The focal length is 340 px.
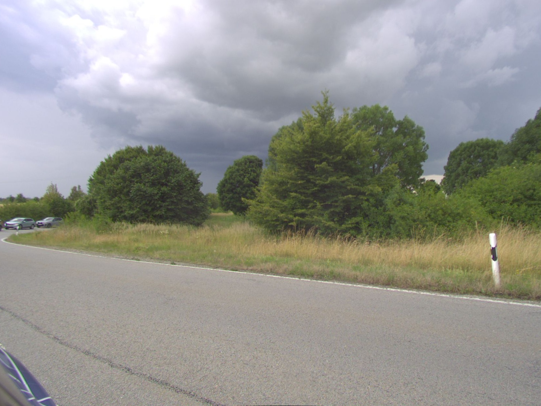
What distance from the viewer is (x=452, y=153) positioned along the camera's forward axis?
39.1m

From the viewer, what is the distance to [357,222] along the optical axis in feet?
46.8

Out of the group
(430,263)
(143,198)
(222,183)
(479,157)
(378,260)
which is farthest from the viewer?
(222,183)

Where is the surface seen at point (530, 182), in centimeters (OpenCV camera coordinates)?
(1256, -96, 1579)

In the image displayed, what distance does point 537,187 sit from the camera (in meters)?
15.7

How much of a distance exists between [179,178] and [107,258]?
1642 cm

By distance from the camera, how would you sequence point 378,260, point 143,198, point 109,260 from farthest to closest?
point 143,198
point 109,260
point 378,260

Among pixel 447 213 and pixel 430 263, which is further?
pixel 447 213

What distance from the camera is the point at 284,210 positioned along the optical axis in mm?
15217

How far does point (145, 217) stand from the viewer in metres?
26.6

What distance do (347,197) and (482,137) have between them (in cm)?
3149

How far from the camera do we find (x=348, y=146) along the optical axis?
13.8 metres

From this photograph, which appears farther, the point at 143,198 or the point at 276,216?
the point at 143,198

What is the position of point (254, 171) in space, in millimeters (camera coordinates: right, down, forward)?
(-2477, -4793, 52890)

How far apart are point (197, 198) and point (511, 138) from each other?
2710 cm

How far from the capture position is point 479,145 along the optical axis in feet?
121

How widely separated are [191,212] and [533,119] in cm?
2971

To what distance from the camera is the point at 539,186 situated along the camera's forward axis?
1516 centimetres

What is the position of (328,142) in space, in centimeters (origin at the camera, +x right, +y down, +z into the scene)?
(257, -260, 1484)

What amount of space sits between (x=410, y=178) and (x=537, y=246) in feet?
41.2

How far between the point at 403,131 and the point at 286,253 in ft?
48.3

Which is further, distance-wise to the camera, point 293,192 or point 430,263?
point 293,192

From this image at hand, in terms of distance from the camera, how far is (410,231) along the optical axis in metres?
13.2
